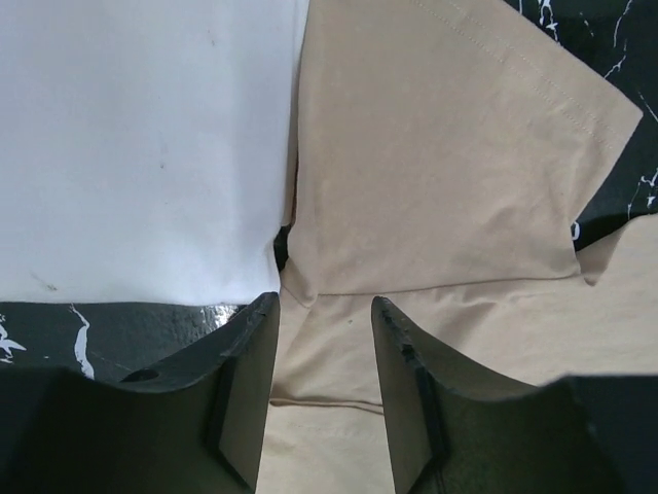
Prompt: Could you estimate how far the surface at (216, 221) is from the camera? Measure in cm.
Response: 17.9cm.

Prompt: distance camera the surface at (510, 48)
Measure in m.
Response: 0.196m.

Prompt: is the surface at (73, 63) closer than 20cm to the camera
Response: Yep.

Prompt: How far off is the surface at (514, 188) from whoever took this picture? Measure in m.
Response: 0.222m.

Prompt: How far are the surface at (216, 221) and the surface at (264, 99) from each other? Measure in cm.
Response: 5.7cm.

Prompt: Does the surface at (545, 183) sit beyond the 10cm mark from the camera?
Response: Yep.

